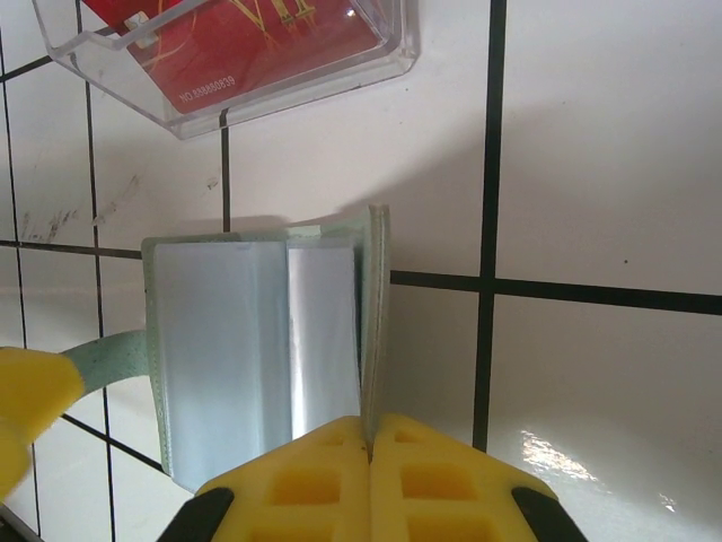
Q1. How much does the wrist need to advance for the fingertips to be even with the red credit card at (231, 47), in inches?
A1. 3.0

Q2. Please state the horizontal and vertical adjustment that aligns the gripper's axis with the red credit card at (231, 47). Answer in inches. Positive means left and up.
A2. (1.6, 2.9)

